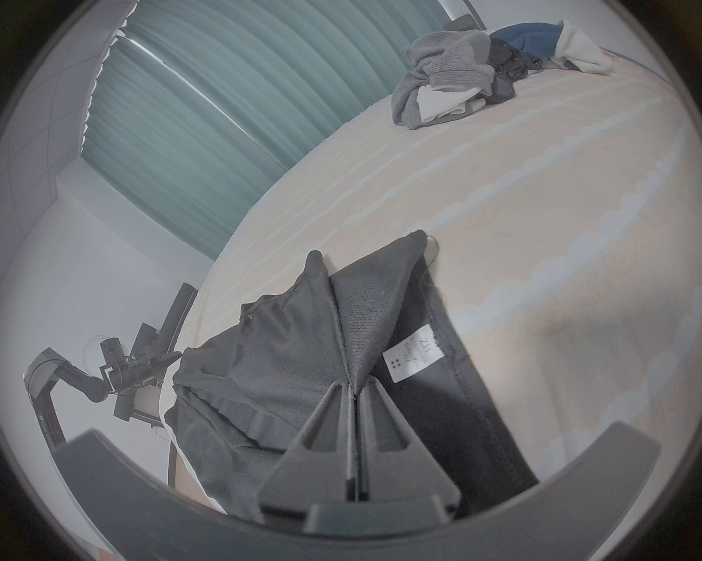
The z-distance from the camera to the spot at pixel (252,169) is 143.1 centimetres.
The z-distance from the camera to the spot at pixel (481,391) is 6.4 centimetres.
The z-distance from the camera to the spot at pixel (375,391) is 7.3 centimetres.
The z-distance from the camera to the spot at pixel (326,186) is 34.2 centimetres.
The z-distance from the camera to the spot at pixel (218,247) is 214.5 centimetres.
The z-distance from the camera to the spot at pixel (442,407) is 7.2 centimetres.
